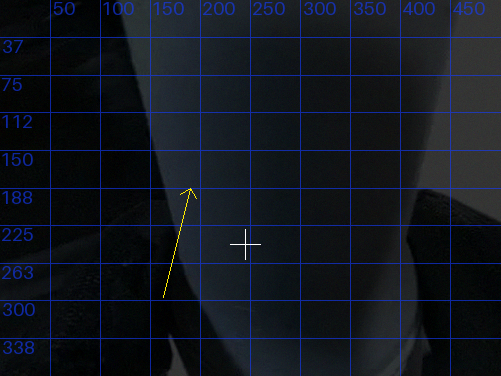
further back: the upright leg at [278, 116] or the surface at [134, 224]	the surface at [134, 224]
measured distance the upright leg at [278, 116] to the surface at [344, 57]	10 mm
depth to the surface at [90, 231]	186 mm
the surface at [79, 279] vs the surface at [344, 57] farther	the surface at [79, 279]
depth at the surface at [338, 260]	66 mm
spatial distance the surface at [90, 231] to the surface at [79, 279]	120 mm
